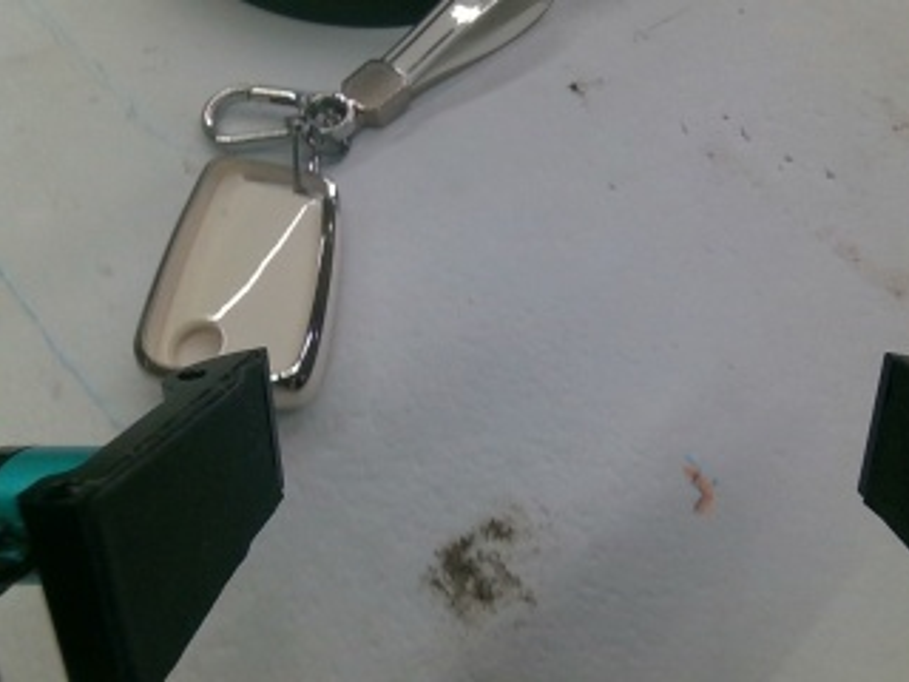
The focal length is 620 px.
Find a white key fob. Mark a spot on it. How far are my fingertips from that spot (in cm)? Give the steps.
Where the fingertips would meet: at (561, 382), depth: about 11.4 cm
White key fob: at (245, 274), depth: about 15.1 cm
Ahead = object depth - fingertip depth = 15.1 - 11.4 = 3.7 cm
Right of the fingertips: about -7.4 cm
Down from the fingertips: about -2.4 cm
Total distance = sqrt(ahead^2 + right^2 + down^2) = sqrt(3.7^2 + (-7.4)^2 + (-2.4)^2) = 8.6 cm
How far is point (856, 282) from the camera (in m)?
0.184
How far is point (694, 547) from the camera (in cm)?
14.3
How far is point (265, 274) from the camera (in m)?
0.152
